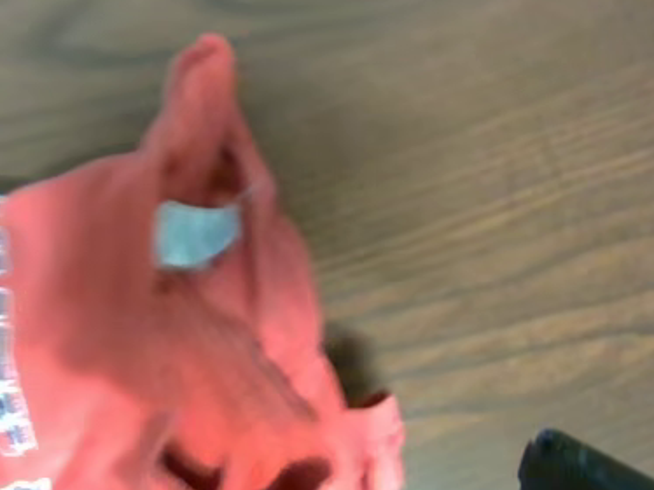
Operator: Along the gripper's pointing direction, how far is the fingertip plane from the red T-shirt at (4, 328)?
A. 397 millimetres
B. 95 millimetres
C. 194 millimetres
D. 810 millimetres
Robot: B. 95 millimetres
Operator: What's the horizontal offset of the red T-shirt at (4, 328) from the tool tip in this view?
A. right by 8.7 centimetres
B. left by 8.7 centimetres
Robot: B. left by 8.7 centimetres
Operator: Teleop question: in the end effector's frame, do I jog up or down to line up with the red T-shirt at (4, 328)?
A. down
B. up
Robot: A. down
